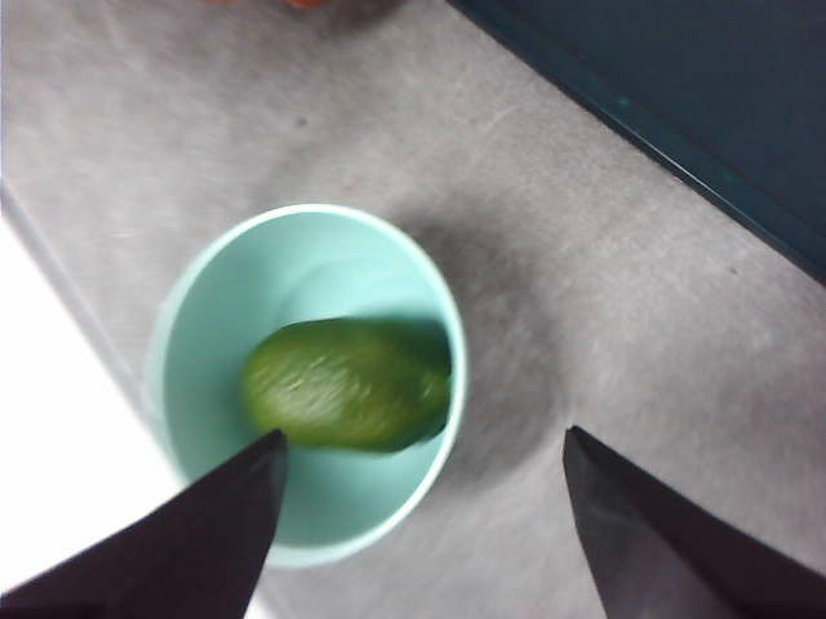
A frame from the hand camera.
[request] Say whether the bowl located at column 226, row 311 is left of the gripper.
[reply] Yes.
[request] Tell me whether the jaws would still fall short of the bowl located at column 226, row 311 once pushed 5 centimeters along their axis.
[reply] Yes.
